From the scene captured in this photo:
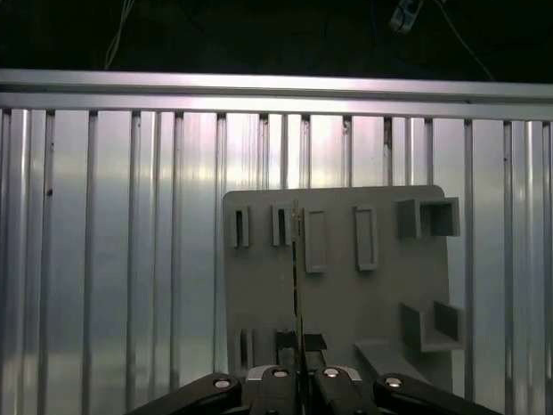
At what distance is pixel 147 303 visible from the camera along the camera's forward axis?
321 millimetres

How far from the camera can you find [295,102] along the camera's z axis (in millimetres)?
336

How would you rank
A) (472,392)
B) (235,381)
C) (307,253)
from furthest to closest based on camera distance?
(472,392)
(307,253)
(235,381)

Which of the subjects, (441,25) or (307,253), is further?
(441,25)

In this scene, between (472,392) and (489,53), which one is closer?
(472,392)

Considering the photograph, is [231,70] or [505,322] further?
[231,70]

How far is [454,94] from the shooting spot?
34.0 centimetres

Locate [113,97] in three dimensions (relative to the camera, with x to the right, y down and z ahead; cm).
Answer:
(-15.2, -10.3, 32.9)

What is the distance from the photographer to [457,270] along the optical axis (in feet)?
1.09

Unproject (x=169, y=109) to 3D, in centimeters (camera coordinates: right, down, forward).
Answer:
(-10.1, -9.2, 33.3)

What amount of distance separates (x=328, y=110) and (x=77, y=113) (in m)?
0.23

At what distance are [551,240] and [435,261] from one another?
0.12 m

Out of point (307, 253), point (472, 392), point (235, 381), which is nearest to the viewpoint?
point (235, 381)

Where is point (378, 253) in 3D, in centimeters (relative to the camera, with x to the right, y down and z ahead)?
(9.4, 4.2, 32.3)

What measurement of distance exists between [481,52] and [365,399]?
142.1 centimetres

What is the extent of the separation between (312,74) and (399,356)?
1040mm

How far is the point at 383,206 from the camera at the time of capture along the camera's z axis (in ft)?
1.07

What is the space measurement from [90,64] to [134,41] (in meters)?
0.16

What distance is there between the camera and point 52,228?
321mm

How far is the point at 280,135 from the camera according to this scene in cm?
33.5

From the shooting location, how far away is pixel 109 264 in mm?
322

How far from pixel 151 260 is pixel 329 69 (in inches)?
40.17

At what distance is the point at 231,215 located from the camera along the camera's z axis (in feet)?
0.98
